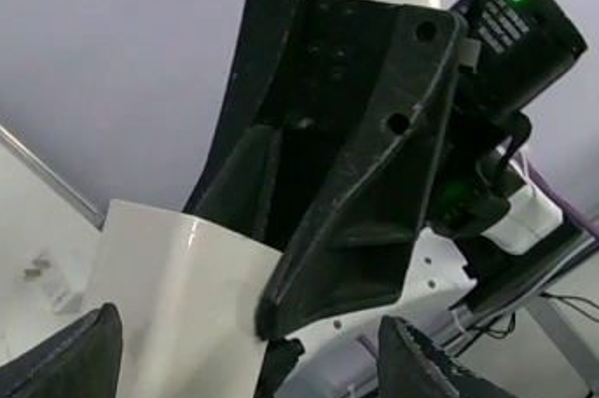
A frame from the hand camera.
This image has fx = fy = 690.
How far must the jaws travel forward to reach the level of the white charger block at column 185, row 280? About 1.1 cm.
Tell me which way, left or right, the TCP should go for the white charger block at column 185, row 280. Left.
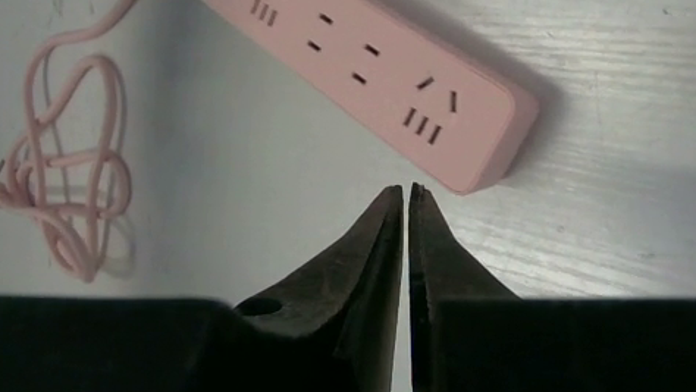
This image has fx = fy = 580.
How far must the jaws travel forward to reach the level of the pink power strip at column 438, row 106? About 6.0 cm.
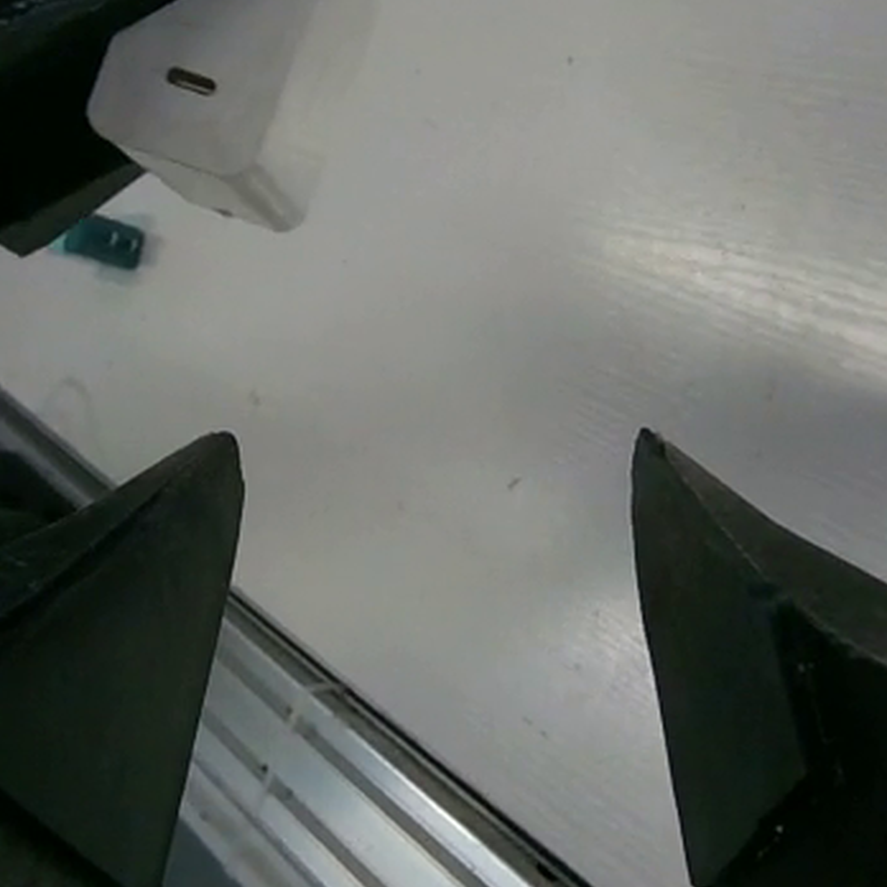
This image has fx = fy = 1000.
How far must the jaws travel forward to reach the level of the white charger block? About 4.8 cm.
